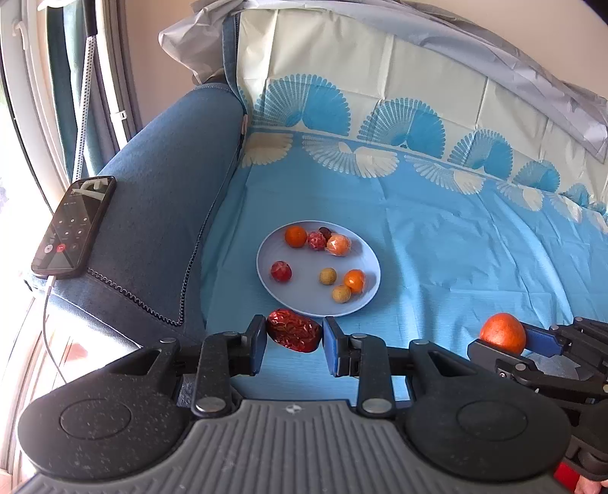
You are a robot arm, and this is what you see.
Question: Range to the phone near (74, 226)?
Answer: ~25.2 cm.

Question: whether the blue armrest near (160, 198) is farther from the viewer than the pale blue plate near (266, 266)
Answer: No.

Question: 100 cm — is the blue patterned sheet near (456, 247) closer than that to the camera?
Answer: Yes.

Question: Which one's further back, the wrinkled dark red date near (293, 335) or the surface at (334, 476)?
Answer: The wrinkled dark red date near (293, 335).

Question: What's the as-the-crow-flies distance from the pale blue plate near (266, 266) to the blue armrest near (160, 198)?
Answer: ~19.4 cm.

